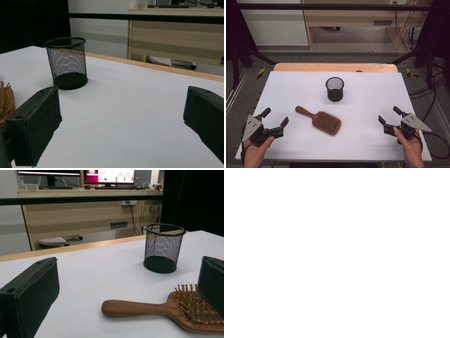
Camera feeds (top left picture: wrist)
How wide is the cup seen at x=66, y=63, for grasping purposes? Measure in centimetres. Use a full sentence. In reality, the cup seen at x=66, y=63 is 7.5 cm wide.
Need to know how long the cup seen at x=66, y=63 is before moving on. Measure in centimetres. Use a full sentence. Taking its longest dimension, the cup seen at x=66, y=63 measures about 12.4 cm.
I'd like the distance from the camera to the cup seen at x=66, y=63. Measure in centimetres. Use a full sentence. The z-distance from the camera to the cup seen at x=66, y=63 is 31.1 cm.
